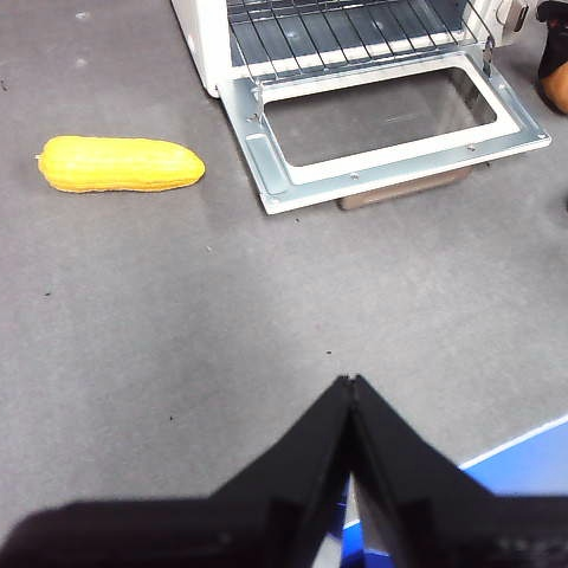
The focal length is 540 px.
Question: In the real world, how wide is the yellow corn cob? (in inches) Just the number.
Answer: 1.7

